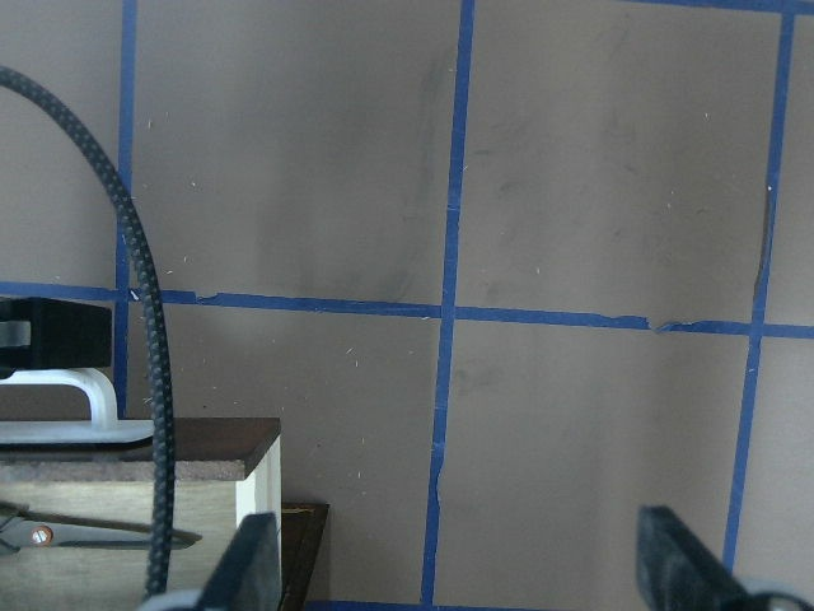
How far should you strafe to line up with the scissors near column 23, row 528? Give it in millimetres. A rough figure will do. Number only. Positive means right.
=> -225
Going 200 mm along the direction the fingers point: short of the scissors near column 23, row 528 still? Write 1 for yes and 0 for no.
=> 0
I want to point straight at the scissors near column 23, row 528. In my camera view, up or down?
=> down
